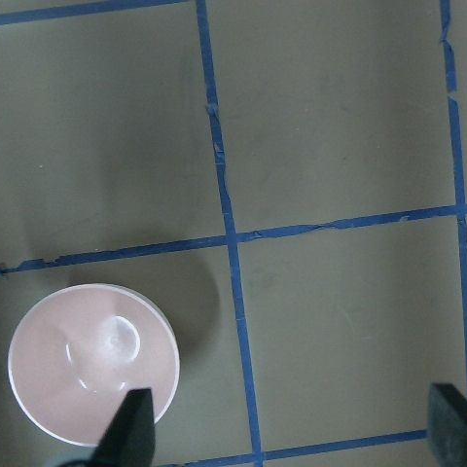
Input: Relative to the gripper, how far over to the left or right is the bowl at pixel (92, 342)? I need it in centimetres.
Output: 17.8 cm left
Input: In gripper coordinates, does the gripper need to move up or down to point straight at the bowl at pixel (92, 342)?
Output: down
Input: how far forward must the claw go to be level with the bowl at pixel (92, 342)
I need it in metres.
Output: 0.295 m
